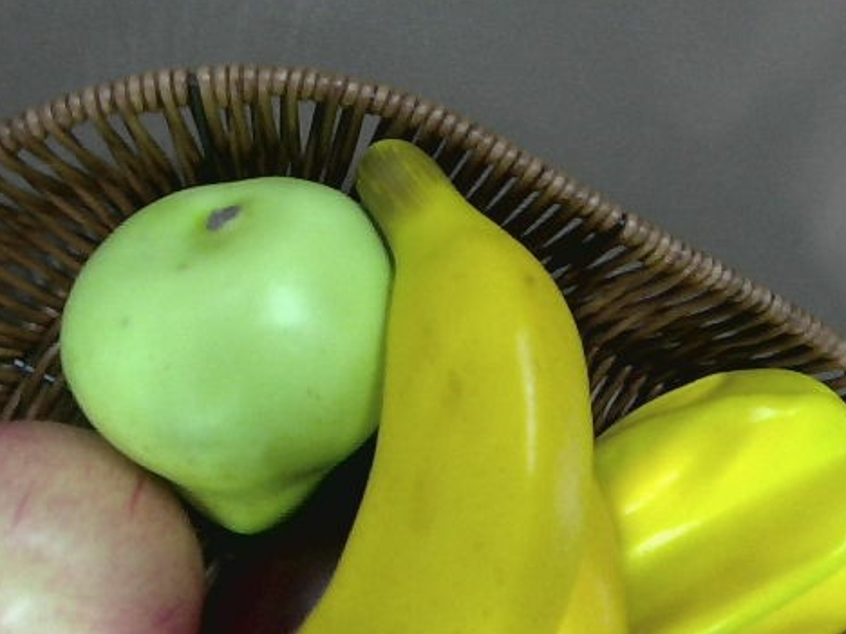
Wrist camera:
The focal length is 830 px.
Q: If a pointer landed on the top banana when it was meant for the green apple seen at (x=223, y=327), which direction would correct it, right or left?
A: left
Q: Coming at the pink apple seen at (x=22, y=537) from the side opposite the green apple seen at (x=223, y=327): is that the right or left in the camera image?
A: left
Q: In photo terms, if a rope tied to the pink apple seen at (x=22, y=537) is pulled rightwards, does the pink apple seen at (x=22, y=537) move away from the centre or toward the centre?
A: toward the centre
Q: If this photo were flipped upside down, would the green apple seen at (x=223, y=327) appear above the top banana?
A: no
